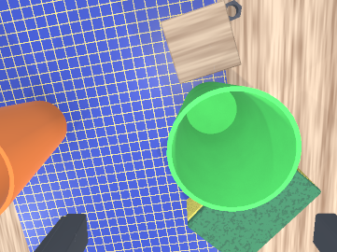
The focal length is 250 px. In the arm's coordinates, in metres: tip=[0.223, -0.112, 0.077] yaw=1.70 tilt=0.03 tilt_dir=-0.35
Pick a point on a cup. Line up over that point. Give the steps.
Cup: at (232, 146)
Spot straight below the gripper: (187, 123)
Offset right in the picture: about 0.040 m
Offset up in the picture: about -0.014 m
Picture right, in the arm's axes = (cos(yaw), sin(yaw)) = (cos(1.70), sin(1.70)) = (-0.129, 0.992)
Picture up, in the arm's axes = (-sin(yaw), cos(yaw)) = (-0.992, -0.129)
Move = offset right * picture right + offset up * picture up = 0.040 * (-0.129, 0.992) + (-0.014) * (-0.992, -0.129) = (0.009, 0.041) m
Goal = tip + move = (0.223, -0.112) + (0.009, 0.041) = (0.232, -0.071) m
Length of the move = sqrt(0.009^2 + 0.041^2) = 0.042 m
Lined up before the move (within 0.02 m)? 0.042 >= 0.02, so no
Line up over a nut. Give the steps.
Nut: at (236, 7)
Spot straight below the gripper: (187, 123)
Offset right in the picture: about 0.046 m
Offset up in the picture: about 0.110 m
Picture right, in the arm's axes = (cos(yaw), sin(yaw)) = (cos(1.70), sin(1.70)) = (-0.129, 0.992)
Picture up, in the arm's axes = (-sin(yaw), cos(yaw)) = (-0.992, -0.129)
Move = offset right * picture right + offset up * picture up = 0.046 * (-0.129, 0.992) + 0.110 * (-0.992, -0.129) = (-0.115, 0.031) m
Goal = tip + move = (0.223, -0.112) + (-0.115, 0.031) = (0.108, -0.081) m
Length of the move = sqrt((-0.115)^2 + 0.031^2) = 0.119 m
Lined up before the move (within 0.02 m)? 0.119 >= 0.02, so no
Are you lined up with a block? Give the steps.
Block: at (201, 42)
Spot straight below the gripper: (187, 123)
Offset right in the picture: about 0.009 m
Offset up in the picture: about 0.077 m
Picture right, in the arm's axes = (cos(yaw), sin(yaw)) = (cos(1.70), sin(1.70)) = (-0.129, 0.992)
Picture up, in the arm's axes = (-sin(yaw), cos(yaw)) = (-0.992, -0.129)
Move = offset right * picture right + offset up * picture up = 0.009 * (-0.129, 0.992) + 0.077 * (-0.992, -0.129) = (-0.078, -0.001) m
Goal = tip + move = (0.223, -0.112) + (-0.078, -0.001) = (0.145, -0.113) m
Length of the move = sqrt((-0.078)^2 + (-0.001)^2) = 0.078 m
Lined up (within 0.02 m)? 0.078 >= 0.02, so no
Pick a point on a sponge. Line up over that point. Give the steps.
Sponge: at (252, 223)
Spot straight below the gripper: (187, 123)
Offset right in the picture: about 0.062 m
Offset up in the picture: about -0.091 m
Picture right, in the arm's axes = (cos(yaw), sin(yaw)) = (cos(1.70), sin(1.70)) = (-0.129, 0.992)
Picture up, in the arm's axes = (-sin(yaw), cos(yaw)) = (-0.992, -0.129)
Move = offset right * picture right + offset up * picture up = 0.062 * (-0.129, 0.992) + (-0.091) * (-0.992, -0.129) = (0.082, 0.073) m
Goal = tip + move = (0.223, -0.112) + (0.082, 0.073) = (0.305, -0.039) m
Length of the move = sqrt(0.082^2 + 0.073^2) = 0.110 m
Lined up before the move (within 0.02 m)? 0.110 >= 0.02, so no
